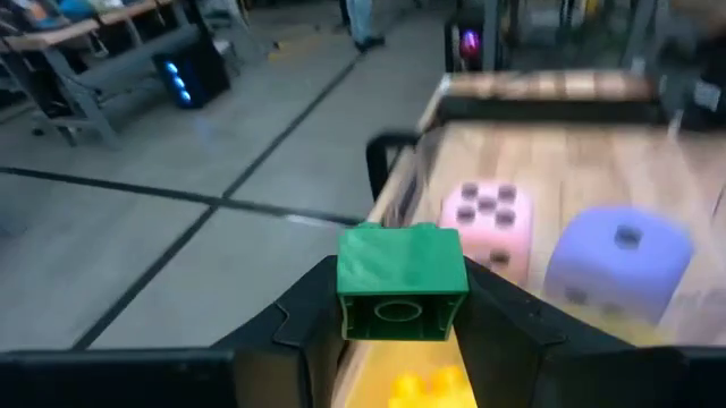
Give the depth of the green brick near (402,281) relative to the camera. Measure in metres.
0.088 m
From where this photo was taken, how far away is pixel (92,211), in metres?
2.246 m
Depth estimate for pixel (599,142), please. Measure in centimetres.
50.9 cm
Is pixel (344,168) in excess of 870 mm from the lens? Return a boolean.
true
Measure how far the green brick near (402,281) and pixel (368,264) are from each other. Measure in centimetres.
0.9 cm
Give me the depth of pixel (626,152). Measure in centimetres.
48.4 cm
